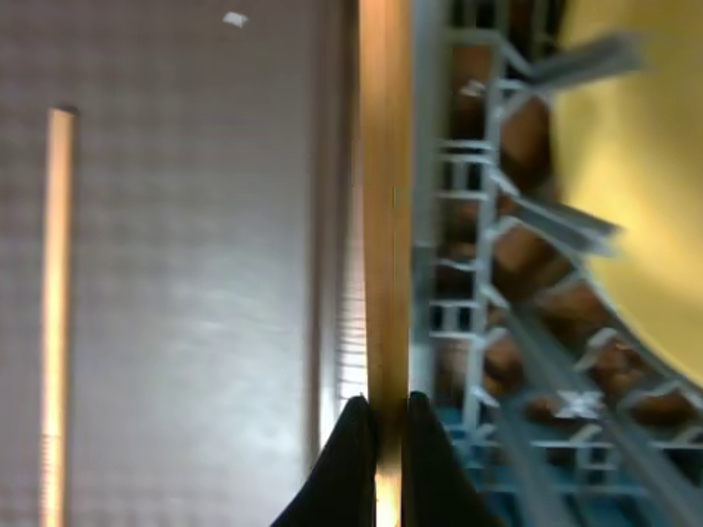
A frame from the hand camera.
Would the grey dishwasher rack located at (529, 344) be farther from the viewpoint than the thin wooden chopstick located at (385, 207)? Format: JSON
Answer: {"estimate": true}
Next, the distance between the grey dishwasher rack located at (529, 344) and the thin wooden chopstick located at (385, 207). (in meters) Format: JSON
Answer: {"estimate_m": 0.131}
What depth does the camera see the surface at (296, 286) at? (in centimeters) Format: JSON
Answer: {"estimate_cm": 23.6}
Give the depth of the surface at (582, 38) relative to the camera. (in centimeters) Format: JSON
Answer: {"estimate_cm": 18.0}
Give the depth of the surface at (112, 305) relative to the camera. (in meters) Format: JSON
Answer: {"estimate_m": 0.244}
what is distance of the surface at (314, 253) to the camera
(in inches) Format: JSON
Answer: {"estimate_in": 9.1}
